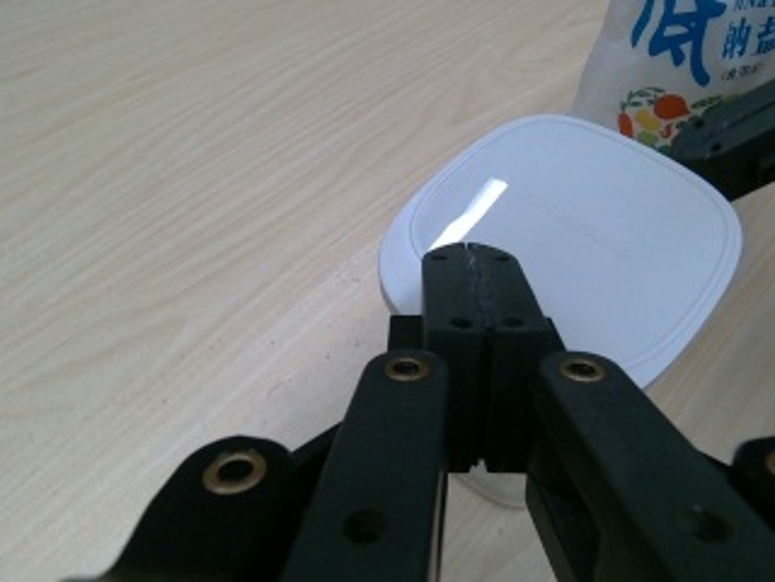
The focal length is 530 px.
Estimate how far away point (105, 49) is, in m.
0.371
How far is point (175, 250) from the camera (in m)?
0.269
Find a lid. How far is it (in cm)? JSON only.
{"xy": [618, 231], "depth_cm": 12.1}
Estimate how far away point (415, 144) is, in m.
0.324
